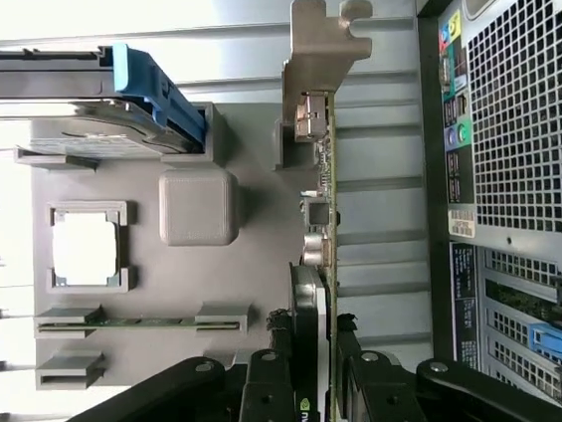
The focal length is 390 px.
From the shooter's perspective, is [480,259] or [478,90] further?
[480,259]

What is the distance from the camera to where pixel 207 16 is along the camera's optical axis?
0.954 feet

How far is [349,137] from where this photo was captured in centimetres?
29.2

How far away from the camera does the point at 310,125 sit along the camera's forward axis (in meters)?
0.143

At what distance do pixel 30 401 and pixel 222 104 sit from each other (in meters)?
0.269

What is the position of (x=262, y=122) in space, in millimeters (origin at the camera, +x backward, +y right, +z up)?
(-287, -14, 64)

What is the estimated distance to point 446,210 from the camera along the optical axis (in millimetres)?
275

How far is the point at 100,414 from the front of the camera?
0.081 m

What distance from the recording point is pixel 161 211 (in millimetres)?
150

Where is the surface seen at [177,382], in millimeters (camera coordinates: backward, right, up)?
(-92, -24, -41)

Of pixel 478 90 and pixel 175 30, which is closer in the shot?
pixel 478 90

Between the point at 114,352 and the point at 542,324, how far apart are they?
0.272 meters

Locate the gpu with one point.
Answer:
(320,198)

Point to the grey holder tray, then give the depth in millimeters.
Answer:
[241,267], 288 millimeters

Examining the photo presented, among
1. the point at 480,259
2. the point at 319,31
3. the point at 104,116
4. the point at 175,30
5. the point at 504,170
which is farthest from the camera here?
the point at 175,30

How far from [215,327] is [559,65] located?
0.779 ft

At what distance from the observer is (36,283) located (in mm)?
288

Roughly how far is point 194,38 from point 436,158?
197 millimetres

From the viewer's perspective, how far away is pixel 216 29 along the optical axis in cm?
29.1
